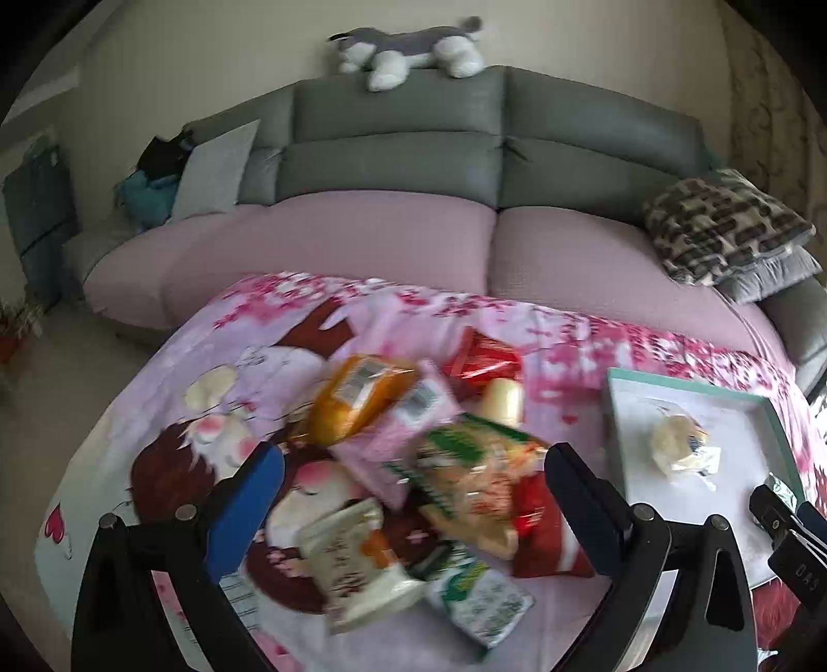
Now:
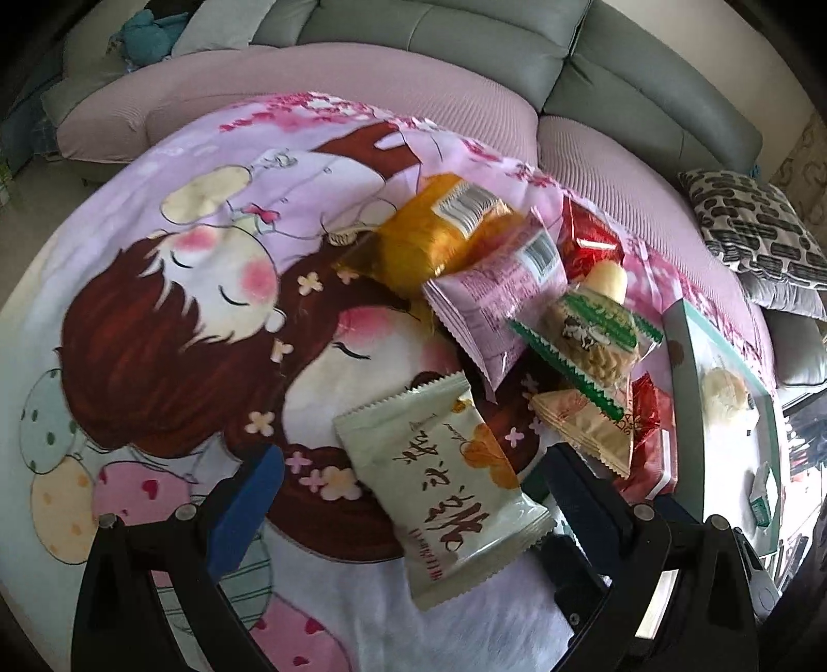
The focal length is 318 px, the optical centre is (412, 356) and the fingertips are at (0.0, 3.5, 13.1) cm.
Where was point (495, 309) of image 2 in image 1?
[376, 456]
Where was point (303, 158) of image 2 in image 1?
[270, 354]
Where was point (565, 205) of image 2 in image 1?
[462, 340]
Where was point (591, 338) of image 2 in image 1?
[436, 464]
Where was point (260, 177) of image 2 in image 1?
[243, 374]
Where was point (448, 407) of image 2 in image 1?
[357, 520]
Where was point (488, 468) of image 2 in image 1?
[374, 556]
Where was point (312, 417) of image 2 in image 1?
[283, 531]
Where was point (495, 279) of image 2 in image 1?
[374, 436]
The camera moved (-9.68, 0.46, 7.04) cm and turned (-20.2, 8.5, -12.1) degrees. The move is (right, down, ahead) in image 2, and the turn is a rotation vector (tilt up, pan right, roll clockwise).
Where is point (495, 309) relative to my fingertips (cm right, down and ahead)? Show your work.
Match in image 1: (376, 456)
Lens distortion: small
Without the rotation = (376, 456) rotated by (20.2, -8.5, 12.1) degrees = (321, 328)
Shift in x = 321 - 495 = -174 px
Pixels from centre = 321 - 412 = -91 px
Depth = (focal length × move right - pixels from centre × move ahead) / shift = (318 × (-9.68) - (-91) × 7.04) / (-174) = (-3078.24 - (-640.64)) / (-174) = -2437.6 / (-174) = 14.0 cm
Right of the camera = (x - centre x) × depth / focal length = (495 - 412) × 14.0 / 318 = 3.7 cm
Down from the camera = (y - centre y) × depth / focal length = (309 - 356) × 14.0 / 318 = -2.1 cm
Offset = (right, down, depth) - fingertips = (3.7, -2.1, 14.0) - (0.0, 3.5, 13.1) = (3.7, -5.6, 0.9) cm
Between the fingers? no
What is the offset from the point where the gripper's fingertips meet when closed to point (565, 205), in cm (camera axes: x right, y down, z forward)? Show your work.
Match in image 1: (462, 340)
Lens distortion: too large to triangulate
Depth ≈ 19.6 cm
Right of the camera ≈ 11.3 cm
Down from the camera ≈ -11.1 cm
Offset = (right, down, depth) - fingertips = (11.3, -11.1, 19.6) - (0.0, 3.5, 13.1) = (11.3, -14.6, 6.5) cm
Between the fingers? no
